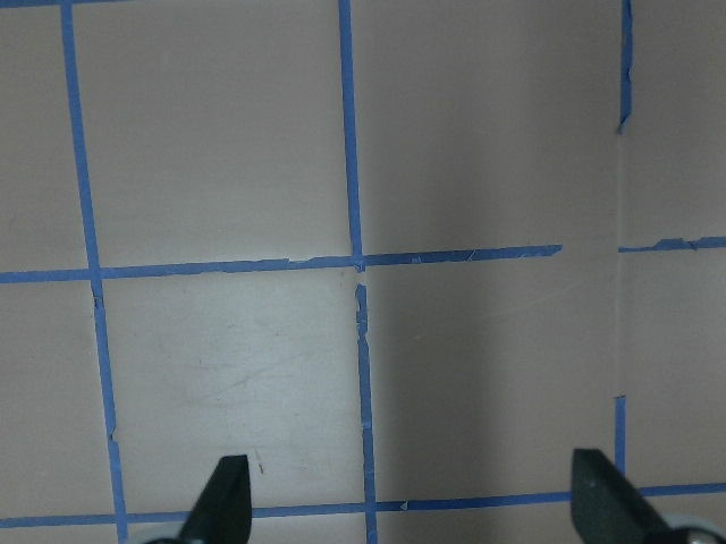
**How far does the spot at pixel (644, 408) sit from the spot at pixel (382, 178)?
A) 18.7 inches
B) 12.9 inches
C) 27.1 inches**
B

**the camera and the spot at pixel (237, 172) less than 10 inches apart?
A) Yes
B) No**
B

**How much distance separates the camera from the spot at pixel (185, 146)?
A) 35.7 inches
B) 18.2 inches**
B

